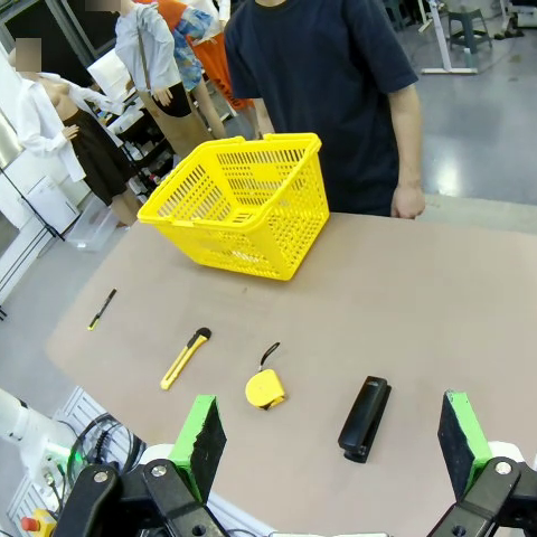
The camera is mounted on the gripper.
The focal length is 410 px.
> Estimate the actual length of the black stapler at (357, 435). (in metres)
0.122 metres
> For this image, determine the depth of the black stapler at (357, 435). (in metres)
0.503 metres
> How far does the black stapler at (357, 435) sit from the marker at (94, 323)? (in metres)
0.769 metres
